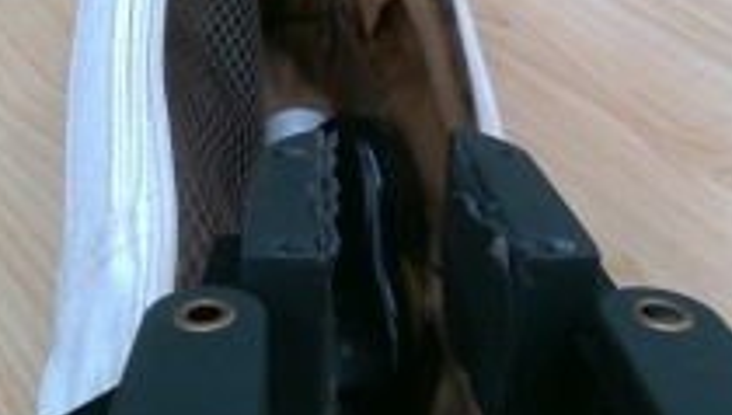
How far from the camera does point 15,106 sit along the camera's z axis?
0.281 m

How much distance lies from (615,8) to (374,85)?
161mm

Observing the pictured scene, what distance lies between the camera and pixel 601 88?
294 millimetres

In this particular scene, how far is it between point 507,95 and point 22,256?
18.3cm

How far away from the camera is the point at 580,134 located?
0.281 m

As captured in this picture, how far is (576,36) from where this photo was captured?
1.020ft

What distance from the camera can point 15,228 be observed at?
0.821ft

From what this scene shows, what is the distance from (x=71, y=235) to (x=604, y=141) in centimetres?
20.3

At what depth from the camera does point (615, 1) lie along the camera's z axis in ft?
1.062

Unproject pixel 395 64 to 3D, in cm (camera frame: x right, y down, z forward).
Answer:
(0.7, -3.7, 19.4)

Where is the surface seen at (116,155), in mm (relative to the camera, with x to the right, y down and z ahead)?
(-44, -9, 131)

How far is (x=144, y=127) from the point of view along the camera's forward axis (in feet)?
0.435

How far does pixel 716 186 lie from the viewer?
0.269 metres

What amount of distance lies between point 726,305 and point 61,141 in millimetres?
232

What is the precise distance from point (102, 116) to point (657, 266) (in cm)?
18.3

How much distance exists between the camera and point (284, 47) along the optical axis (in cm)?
29.0

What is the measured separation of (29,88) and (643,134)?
23.3 cm

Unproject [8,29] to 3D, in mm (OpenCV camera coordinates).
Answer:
(-150, -74, 305)
